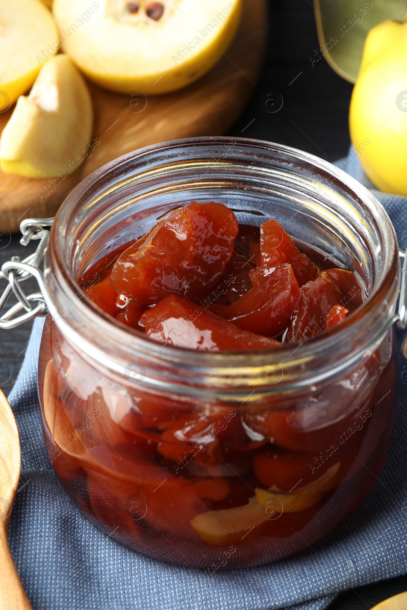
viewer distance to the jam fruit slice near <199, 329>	260 millimetres.
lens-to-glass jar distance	254 millimetres.
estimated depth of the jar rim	244 millimetres.
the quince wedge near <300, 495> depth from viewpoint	273 millimetres.
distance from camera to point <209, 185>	331 millimetres.
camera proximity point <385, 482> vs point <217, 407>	Point <217, 407>.
